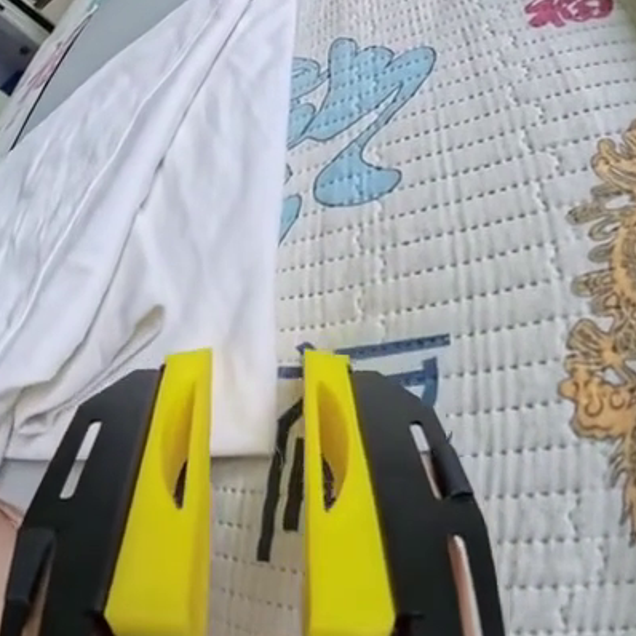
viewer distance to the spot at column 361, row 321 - 0.245 metres
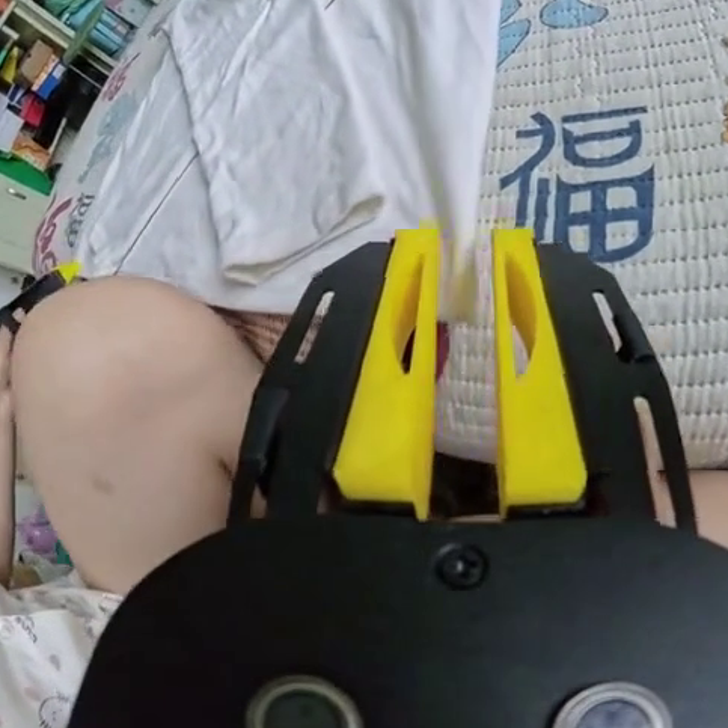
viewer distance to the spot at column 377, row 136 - 0.311 metres
